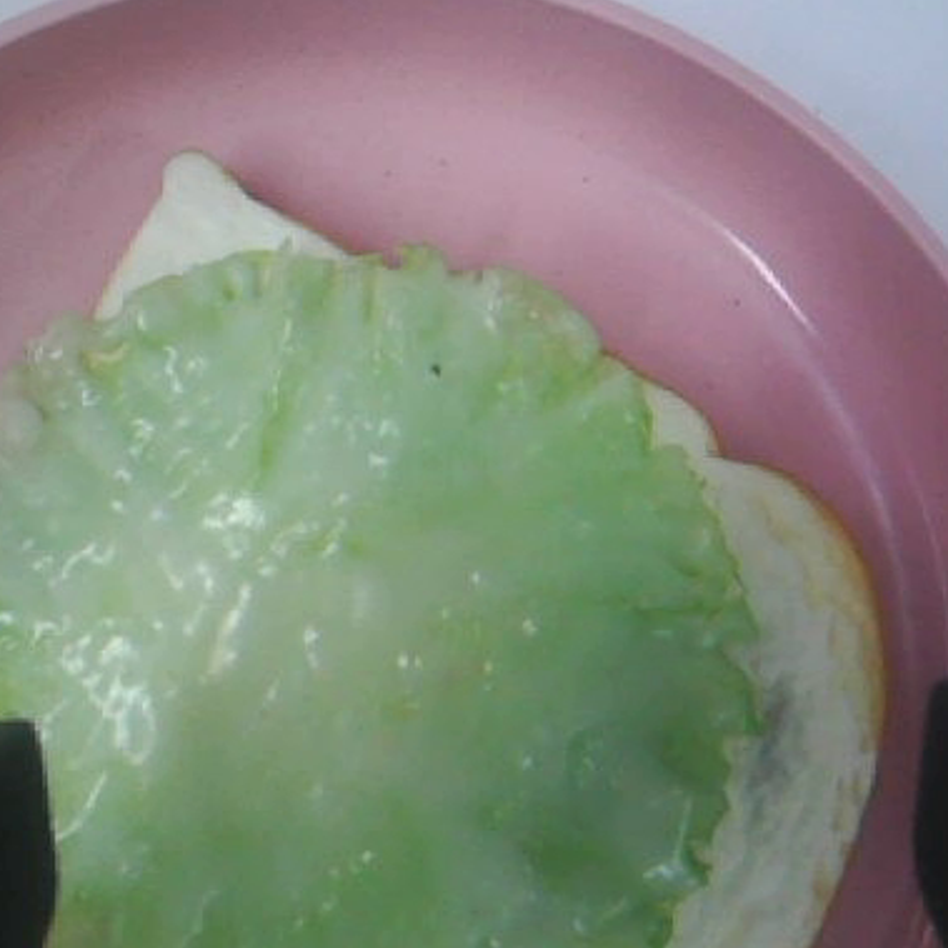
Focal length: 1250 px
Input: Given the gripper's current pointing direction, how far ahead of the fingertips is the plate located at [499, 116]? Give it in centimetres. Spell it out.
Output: Eleven centimetres
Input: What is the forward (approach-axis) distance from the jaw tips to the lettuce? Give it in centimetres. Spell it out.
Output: Five centimetres
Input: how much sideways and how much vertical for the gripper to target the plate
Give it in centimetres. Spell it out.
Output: Right by one centimetre / up by five centimetres
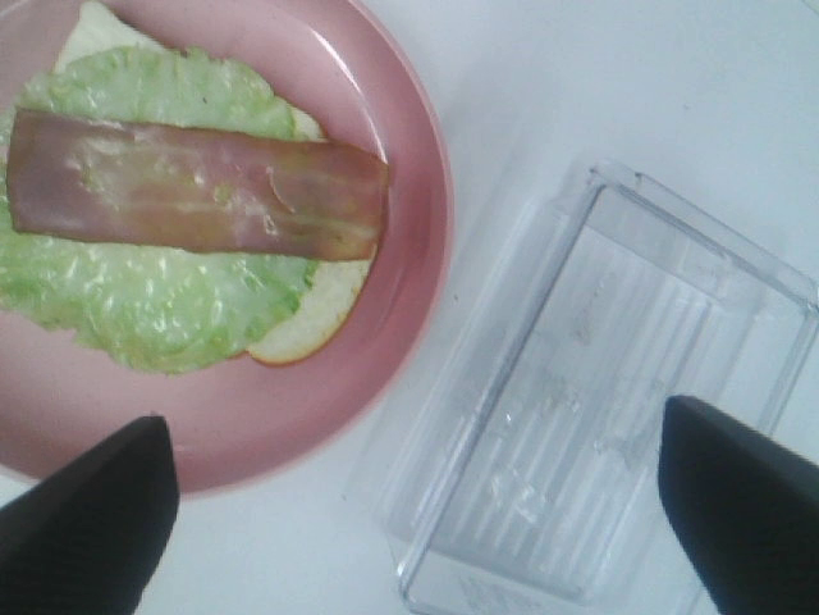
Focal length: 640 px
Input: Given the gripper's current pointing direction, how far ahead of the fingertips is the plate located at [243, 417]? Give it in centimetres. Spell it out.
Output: Thirteen centimetres
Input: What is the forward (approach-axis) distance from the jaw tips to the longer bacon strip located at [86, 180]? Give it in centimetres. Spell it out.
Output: Twelve centimetres
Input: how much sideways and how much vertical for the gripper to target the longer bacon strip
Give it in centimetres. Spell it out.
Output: Left by eleven centimetres / up by three centimetres
